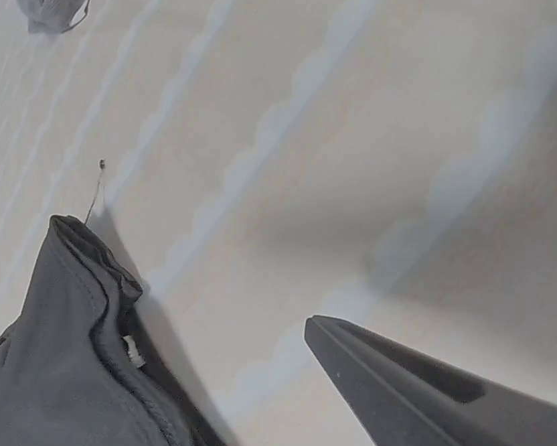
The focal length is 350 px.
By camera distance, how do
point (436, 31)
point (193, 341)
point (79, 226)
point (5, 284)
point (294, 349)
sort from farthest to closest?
point (5, 284) → point (79, 226) → point (193, 341) → point (294, 349) → point (436, 31)

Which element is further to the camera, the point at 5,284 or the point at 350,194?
the point at 5,284

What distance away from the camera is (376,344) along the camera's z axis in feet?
0.290

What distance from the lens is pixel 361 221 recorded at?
0.140 m

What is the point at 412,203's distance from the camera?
130 millimetres

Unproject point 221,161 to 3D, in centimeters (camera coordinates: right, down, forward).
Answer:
(-2.8, -3.1, 17.5)

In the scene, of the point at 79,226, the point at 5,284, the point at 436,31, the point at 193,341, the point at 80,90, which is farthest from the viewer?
the point at 5,284

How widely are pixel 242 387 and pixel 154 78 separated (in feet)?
0.616

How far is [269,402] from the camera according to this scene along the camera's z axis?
152 millimetres

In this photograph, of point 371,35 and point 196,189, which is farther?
point 196,189

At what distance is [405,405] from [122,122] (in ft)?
0.746

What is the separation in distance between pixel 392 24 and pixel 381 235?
0.271 ft

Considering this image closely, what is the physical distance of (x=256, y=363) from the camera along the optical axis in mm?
158

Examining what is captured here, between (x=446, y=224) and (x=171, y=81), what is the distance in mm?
167

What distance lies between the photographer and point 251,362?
159mm

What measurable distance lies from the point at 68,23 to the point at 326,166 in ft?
1.032

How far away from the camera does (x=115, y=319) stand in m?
0.184

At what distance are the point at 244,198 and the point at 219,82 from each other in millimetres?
66

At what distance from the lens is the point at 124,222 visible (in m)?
0.210

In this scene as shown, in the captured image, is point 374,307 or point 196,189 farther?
point 196,189

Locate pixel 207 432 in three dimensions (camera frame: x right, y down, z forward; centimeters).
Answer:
(-2.8, 10.6, 16.6)

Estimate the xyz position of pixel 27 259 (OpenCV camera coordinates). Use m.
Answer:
(-0.239, 0.046, 0.283)

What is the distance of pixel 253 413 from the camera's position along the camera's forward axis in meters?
0.156
